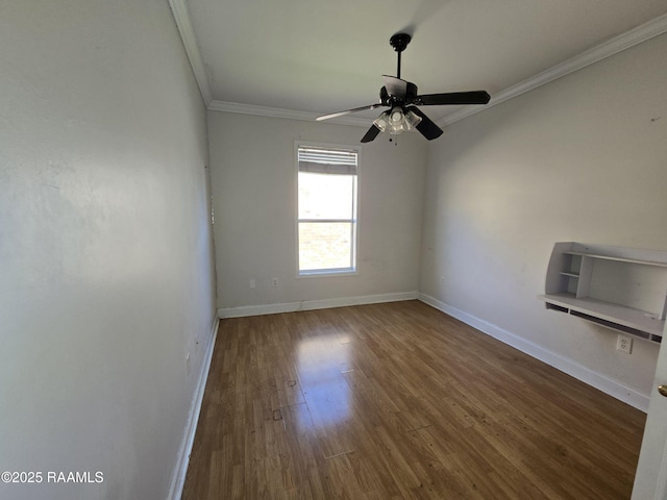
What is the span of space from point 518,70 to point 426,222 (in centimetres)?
215

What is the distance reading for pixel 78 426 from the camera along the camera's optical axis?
25.3 inches

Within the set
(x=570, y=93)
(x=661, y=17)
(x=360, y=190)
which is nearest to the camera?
(x=661, y=17)

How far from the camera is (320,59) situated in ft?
7.69

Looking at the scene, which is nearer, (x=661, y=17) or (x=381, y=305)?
(x=661, y=17)

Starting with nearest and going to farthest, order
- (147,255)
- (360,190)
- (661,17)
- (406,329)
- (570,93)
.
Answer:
1. (147,255)
2. (661,17)
3. (570,93)
4. (406,329)
5. (360,190)

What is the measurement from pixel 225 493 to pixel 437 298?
3.44 metres

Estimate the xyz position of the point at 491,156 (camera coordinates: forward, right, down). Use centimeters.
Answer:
(311, 178, -105)

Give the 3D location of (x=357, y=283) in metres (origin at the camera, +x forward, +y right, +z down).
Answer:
(4.14, 0.37, 0.51)

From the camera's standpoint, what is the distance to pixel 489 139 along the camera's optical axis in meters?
3.12

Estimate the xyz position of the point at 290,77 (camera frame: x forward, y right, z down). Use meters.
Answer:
(2.64, -0.41, -1.65)

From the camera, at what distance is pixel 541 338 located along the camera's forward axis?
2.66 meters

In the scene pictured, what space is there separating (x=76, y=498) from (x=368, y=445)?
4.81 feet

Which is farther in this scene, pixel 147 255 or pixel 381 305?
pixel 381 305

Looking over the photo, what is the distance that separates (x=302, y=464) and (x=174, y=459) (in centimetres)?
66

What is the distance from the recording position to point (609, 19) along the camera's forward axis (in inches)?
71.2

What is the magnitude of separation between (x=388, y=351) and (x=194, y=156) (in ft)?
8.38

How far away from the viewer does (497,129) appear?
3012 millimetres

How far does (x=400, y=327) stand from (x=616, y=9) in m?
3.11

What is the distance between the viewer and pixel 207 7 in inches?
69.4

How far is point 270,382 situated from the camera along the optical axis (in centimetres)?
227

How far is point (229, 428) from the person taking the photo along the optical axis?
1.79 meters

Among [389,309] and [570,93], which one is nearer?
[570,93]
